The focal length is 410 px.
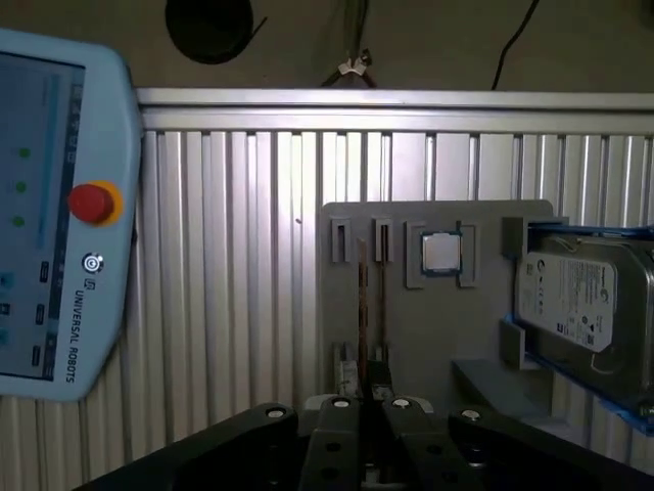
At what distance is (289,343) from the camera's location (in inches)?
14.49

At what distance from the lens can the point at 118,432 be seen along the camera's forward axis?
372 millimetres

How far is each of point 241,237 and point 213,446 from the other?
0.925 feet

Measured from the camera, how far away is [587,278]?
0.264 meters

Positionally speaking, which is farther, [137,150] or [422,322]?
[422,322]

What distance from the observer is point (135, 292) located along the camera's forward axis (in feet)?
1.187

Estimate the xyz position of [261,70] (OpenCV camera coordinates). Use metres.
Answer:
(-0.188, -0.507, 1.134)

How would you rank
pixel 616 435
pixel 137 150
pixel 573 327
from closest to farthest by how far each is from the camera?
pixel 573 327 < pixel 137 150 < pixel 616 435

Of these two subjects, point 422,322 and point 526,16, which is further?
point 526,16

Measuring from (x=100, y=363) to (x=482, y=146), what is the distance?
0.380 metres

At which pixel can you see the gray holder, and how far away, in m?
(409,347), 0.364 m

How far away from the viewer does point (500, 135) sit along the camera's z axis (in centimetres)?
35.7

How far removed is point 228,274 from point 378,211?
145mm

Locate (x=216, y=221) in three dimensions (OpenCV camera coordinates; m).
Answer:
(-0.099, -0.025, 0.358)

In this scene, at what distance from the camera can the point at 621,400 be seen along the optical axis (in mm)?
238

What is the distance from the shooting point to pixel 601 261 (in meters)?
0.251

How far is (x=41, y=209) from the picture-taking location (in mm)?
326

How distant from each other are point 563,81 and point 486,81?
0.241 metres
